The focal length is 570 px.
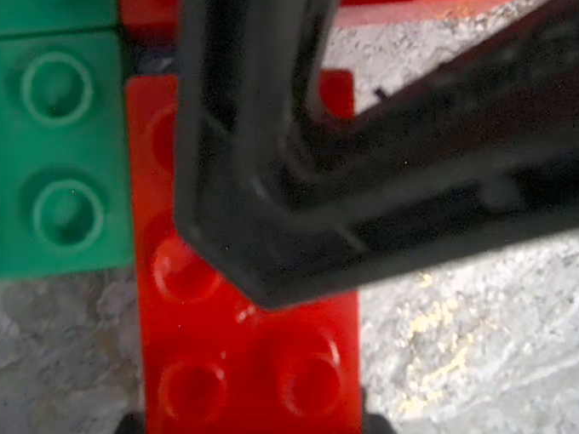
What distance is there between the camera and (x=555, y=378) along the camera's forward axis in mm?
137

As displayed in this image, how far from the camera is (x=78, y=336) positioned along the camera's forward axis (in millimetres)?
120

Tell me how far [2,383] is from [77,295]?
0.022m

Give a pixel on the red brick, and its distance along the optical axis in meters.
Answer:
(254, 371), 0.086 meters

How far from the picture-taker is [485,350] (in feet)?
0.438

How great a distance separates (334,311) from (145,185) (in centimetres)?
3.2

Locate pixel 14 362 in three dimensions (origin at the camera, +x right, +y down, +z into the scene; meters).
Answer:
(-0.056, 0.027, 0.118)

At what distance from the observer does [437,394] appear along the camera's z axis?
0.133 m

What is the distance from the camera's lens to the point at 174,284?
83 millimetres

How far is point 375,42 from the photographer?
0.122 m

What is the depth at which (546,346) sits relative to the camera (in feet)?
0.445

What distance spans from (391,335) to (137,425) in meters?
0.062

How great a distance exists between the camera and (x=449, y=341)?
0.433 feet

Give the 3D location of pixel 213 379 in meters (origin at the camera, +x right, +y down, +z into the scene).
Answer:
(-0.011, 0.021, 0.085)
